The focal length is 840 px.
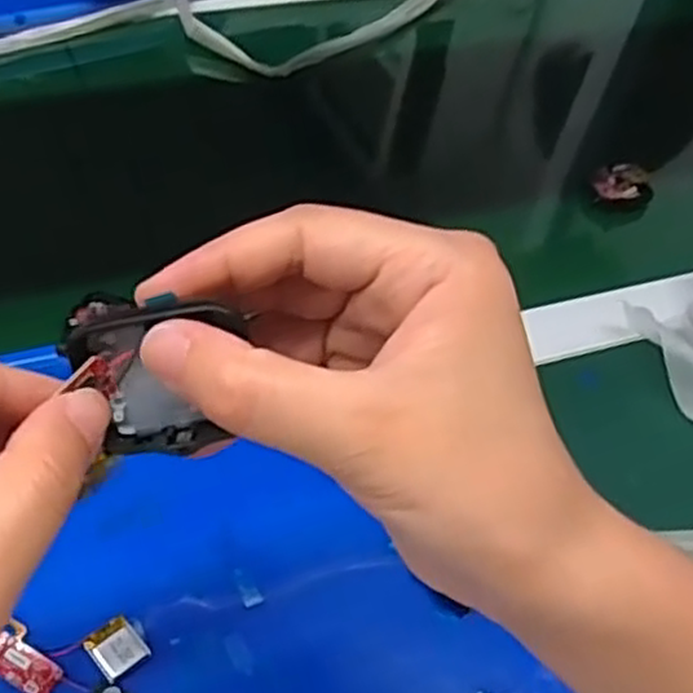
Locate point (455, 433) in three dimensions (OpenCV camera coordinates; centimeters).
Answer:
(2.4, 2.0, 18.9)

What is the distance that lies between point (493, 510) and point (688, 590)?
65 millimetres

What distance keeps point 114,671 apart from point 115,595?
0.032 meters

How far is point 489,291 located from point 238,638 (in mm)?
193

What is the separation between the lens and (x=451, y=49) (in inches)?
65.38

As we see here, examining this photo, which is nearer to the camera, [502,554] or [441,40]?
[502,554]

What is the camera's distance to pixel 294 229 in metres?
0.201

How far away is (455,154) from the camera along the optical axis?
5.891ft

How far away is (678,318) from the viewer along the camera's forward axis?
512 mm

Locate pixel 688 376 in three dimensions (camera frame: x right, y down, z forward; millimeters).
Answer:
(181, 17, 467)

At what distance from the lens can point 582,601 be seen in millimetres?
203

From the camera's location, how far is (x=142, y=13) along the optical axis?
0.694m

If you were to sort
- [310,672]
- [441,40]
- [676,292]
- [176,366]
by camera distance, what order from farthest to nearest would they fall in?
[441,40]
[676,292]
[310,672]
[176,366]

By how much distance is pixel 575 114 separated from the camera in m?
0.995

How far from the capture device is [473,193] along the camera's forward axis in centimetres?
181.7

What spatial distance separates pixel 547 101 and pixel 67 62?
0.771 m

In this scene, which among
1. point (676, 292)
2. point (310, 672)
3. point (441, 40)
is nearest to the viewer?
point (310, 672)

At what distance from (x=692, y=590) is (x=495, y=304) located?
0.090 metres

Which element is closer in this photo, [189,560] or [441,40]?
[189,560]

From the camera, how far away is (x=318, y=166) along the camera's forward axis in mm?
2214

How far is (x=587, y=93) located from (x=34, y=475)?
3.049ft

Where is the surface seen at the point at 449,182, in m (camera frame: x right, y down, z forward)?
(0.216, -0.347, 1.855)

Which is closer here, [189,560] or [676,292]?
[189,560]
